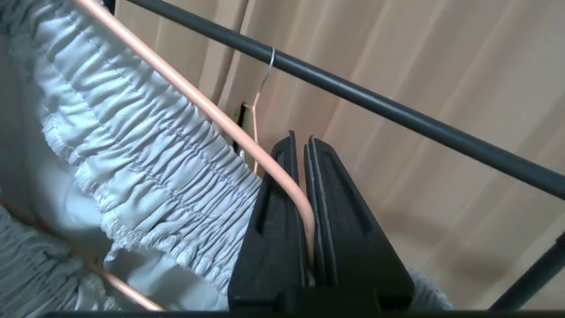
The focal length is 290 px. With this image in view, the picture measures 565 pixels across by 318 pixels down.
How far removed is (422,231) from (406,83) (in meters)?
0.335

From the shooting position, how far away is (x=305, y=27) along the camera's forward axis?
548mm

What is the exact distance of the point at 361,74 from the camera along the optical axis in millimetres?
546

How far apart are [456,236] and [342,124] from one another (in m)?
0.350

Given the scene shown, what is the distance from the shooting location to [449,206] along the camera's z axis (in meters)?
0.597

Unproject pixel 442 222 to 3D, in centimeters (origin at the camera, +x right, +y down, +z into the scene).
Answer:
(34.9, 13.3, 61.6)

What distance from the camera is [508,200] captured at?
559mm

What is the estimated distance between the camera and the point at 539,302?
24.53 inches

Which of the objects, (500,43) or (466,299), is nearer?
(500,43)

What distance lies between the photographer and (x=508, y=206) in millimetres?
563

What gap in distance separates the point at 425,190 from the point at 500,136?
0.168 m

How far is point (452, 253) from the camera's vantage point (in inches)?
25.23

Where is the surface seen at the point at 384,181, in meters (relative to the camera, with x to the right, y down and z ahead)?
(0.225, 0.045, 0.626)

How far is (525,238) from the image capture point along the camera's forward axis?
1.891ft

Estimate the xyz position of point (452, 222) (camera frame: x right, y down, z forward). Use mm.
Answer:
(366, 131, 607)

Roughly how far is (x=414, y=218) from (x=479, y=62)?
1.108ft

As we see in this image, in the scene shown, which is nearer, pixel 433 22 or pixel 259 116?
pixel 433 22

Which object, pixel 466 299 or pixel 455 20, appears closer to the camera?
pixel 455 20

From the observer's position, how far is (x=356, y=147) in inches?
24.23

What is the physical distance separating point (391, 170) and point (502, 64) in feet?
0.869

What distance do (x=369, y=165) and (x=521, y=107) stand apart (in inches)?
11.00
